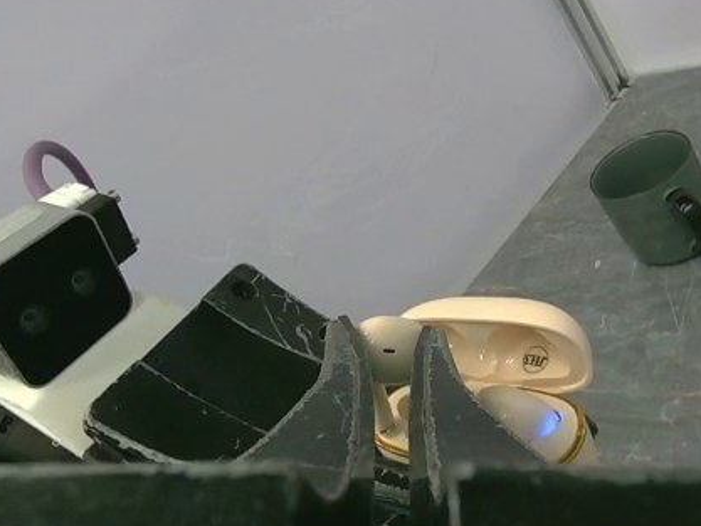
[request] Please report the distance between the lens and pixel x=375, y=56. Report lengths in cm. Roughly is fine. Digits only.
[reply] 74
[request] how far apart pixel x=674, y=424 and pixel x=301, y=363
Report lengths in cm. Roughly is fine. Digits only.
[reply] 36
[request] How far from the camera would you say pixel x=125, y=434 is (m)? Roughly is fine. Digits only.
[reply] 0.18
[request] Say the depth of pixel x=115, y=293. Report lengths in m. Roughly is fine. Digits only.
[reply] 0.22
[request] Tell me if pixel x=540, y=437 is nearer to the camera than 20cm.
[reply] Yes.
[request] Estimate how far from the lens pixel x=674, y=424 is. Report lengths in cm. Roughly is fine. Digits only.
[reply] 44
